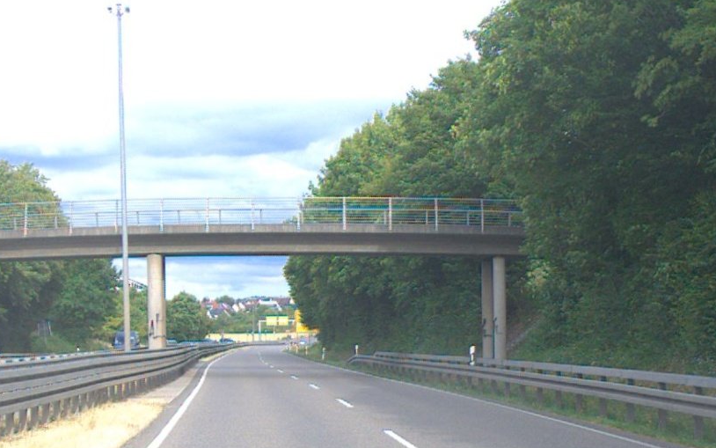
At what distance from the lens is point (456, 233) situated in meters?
56.2

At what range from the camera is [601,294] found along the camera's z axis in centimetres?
4521

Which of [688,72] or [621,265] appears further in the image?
[621,265]

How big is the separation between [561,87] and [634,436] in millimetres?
13805

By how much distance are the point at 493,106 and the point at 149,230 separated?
1941 cm

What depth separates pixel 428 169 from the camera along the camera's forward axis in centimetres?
6525

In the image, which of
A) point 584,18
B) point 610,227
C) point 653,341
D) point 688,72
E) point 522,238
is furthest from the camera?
point 522,238

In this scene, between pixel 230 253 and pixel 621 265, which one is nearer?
pixel 621 265

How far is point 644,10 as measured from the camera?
105 feet

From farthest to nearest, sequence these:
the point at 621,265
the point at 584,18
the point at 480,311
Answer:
the point at 480,311 → the point at 621,265 → the point at 584,18

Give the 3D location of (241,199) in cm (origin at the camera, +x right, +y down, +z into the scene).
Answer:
(-462, -93, 5643)

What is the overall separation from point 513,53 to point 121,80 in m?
12.4

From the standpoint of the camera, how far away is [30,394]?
2281 centimetres

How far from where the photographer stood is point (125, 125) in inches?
1709

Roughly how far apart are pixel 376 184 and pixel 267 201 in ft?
67.1

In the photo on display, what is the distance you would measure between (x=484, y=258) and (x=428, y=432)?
37947mm

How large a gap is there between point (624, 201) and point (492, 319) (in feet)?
67.5

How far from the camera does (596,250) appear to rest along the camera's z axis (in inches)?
1818

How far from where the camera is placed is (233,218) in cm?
6240

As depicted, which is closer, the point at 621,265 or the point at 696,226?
the point at 696,226

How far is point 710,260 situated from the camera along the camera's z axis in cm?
3294

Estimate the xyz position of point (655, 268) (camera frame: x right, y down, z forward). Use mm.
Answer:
(7803, 1122, 37650)

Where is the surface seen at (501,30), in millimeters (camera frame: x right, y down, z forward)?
(4222, -5411, 42507)
